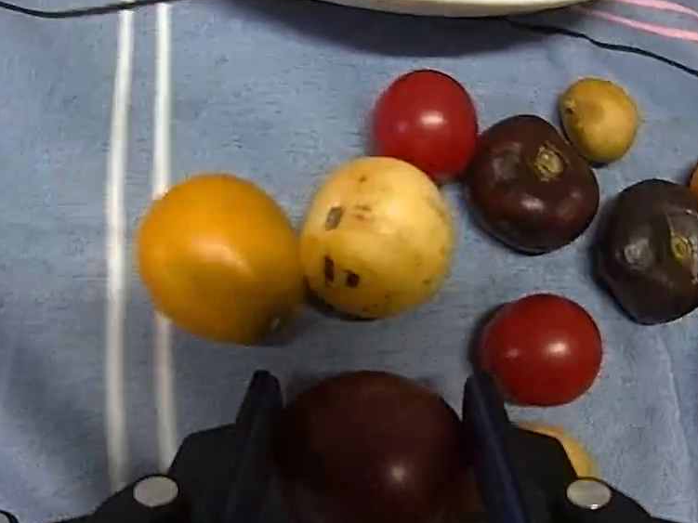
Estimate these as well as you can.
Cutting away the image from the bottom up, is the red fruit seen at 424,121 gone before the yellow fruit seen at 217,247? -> No.
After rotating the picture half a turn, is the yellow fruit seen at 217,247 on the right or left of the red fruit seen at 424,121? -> Right.
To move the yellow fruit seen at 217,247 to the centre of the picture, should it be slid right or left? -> Right.
